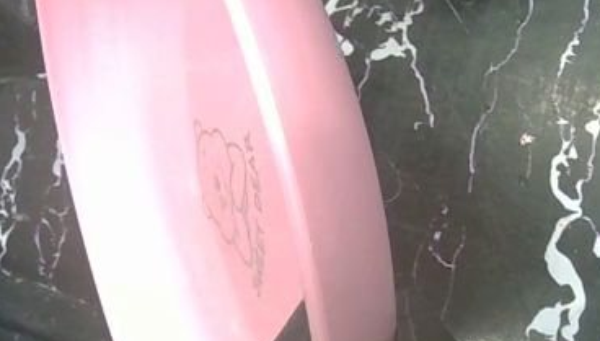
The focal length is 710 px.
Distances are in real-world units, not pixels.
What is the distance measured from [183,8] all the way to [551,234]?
215 mm

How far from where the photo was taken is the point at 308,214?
95 mm

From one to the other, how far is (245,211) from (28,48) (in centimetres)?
17.5

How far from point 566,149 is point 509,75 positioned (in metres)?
0.047

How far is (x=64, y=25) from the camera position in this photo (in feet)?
0.799

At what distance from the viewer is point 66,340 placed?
17.83 inches

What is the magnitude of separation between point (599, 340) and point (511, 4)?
0.562 ft

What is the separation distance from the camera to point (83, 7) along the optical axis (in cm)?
23.8

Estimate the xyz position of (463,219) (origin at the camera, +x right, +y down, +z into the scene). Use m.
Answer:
(0.084, 0.025, 0.353)

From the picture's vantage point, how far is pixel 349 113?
0.341 ft

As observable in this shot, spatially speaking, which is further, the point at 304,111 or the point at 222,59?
the point at 222,59

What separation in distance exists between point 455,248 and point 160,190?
16.9cm

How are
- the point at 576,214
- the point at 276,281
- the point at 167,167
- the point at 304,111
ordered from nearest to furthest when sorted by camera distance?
1. the point at 304,111
2. the point at 276,281
3. the point at 167,167
4. the point at 576,214

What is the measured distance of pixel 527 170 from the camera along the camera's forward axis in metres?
0.342

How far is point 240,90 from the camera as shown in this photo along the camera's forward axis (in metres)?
0.184

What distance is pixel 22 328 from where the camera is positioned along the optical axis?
467mm

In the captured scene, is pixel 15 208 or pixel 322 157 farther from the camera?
pixel 15 208

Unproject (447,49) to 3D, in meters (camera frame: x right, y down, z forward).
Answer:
(0.077, -0.062, 0.362)

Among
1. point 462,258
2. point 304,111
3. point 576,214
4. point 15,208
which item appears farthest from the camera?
point 15,208

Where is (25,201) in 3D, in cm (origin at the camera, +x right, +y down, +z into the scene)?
(-17.2, 2.1, 46.7)

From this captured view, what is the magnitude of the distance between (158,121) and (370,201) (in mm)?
147

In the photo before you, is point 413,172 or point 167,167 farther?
point 413,172

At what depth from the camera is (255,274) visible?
19.2cm
